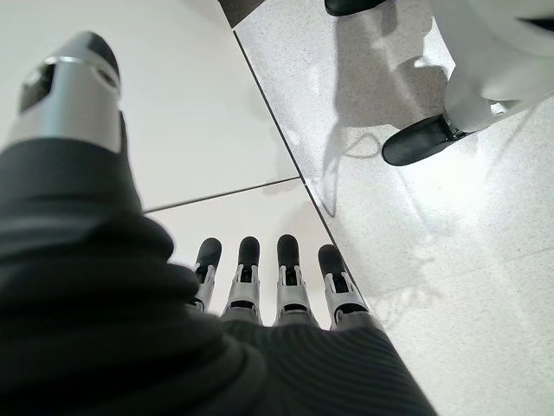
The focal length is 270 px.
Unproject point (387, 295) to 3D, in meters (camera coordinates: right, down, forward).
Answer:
(0.252, 0.199, 0.533)

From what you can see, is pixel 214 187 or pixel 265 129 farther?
pixel 265 129

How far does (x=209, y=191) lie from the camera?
0.815ft

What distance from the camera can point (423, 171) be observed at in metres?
0.513

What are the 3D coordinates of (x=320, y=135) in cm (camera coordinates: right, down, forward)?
(13.3, -12.0, 56.9)

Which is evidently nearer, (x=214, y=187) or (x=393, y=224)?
(x=214, y=187)

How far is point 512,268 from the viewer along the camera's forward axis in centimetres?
47.8

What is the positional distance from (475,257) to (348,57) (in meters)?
0.433

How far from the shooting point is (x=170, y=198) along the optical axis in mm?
203

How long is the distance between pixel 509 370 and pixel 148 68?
71.7 cm

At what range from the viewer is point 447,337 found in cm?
50.0

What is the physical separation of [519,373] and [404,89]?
20.96 inches

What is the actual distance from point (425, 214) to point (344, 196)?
0.483 ft

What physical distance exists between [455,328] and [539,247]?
0.194m

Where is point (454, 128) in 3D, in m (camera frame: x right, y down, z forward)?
(0.312, -0.102, 0.439)

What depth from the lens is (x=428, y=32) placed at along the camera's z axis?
0.482m

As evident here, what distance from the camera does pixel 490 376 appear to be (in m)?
0.485

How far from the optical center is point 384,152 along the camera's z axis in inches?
20.45

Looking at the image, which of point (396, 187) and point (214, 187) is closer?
point (214, 187)

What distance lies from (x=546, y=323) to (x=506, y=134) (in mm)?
321

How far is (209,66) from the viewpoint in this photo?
14.43 inches
